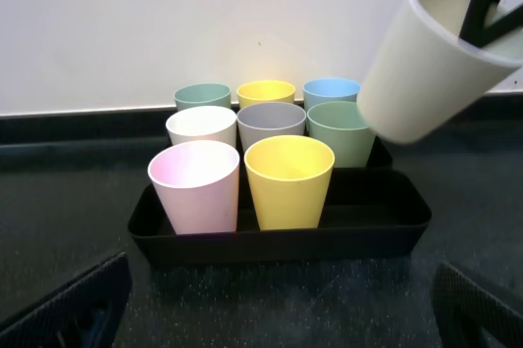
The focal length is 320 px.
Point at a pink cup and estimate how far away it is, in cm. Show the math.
Location: (194, 186)
Opposite edges: (153, 187), (237, 187)
Apparent span = 237 - 153 = 84 px
True span ≈ 6.7 cm
Distance = focal length · true span / apparent span = 320 · 6.7 / 84 = 25.5 cm
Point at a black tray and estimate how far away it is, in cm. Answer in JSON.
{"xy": [281, 240], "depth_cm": 26.2}
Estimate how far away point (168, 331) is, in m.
0.236
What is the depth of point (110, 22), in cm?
42.6
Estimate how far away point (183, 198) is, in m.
0.244
